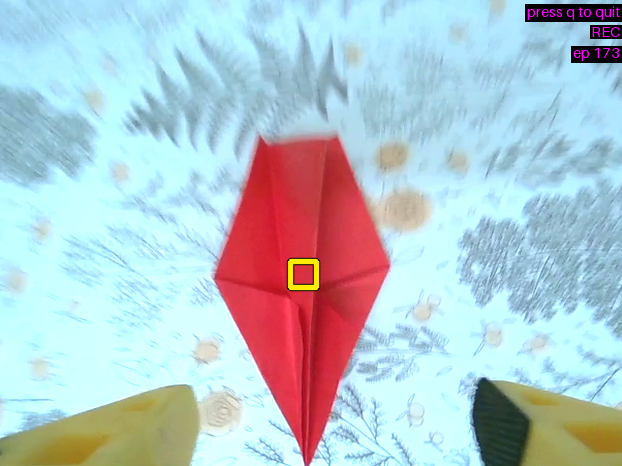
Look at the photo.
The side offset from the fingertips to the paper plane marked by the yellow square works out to 18 millimetres left.
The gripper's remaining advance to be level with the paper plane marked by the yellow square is 139 millimetres.
